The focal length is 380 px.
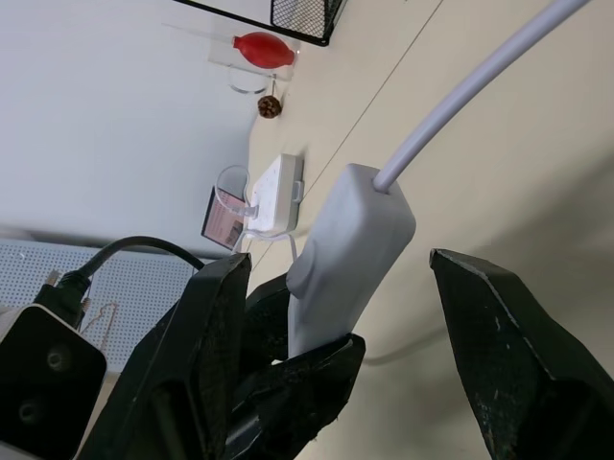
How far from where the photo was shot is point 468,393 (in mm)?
82

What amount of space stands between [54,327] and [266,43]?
0.472 meters

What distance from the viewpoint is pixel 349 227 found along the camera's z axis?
85mm

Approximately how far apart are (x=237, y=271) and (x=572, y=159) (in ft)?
0.369

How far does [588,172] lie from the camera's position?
0.115 meters

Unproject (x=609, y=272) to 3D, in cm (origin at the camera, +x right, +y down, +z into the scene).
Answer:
(8.7, 1.2, 10.5)

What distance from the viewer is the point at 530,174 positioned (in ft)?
0.443

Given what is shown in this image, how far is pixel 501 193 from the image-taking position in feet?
0.477

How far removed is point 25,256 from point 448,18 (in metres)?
1.159

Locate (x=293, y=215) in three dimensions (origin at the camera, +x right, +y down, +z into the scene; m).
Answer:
(-0.010, -0.016, 0.422)

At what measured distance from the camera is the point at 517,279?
7.4 centimetres

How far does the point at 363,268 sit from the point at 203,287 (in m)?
0.038

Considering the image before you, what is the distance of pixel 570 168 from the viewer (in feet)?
0.398

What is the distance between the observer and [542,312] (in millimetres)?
67

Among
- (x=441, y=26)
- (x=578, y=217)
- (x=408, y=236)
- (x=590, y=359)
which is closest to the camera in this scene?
(x=590, y=359)

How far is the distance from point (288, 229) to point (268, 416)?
32.7 cm

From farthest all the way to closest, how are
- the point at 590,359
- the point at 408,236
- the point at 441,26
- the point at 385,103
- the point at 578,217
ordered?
the point at 385,103, the point at 441,26, the point at 578,217, the point at 408,236, the point at 590,359

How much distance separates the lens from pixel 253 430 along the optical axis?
0.107m

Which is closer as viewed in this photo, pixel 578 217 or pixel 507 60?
pixel 507 60

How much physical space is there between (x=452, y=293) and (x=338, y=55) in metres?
0.336

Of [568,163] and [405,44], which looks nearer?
[568,163]

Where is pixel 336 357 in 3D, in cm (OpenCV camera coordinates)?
(0.9, 3.3, 9.8)

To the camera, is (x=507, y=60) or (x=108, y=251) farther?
(x=108, y=251)
